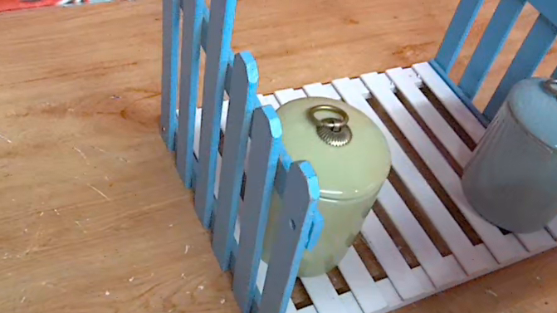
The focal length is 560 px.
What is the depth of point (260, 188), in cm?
29.3
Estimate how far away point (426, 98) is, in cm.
53.7
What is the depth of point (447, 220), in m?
0.445
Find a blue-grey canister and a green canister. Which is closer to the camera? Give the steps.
Blue-grey canister: at (550, 139), depth: about 38.1 cm
Green canister: at (334, 135), depth: about 33.2 cm
Depths: 33.2 < 38.1
Answer: green canister
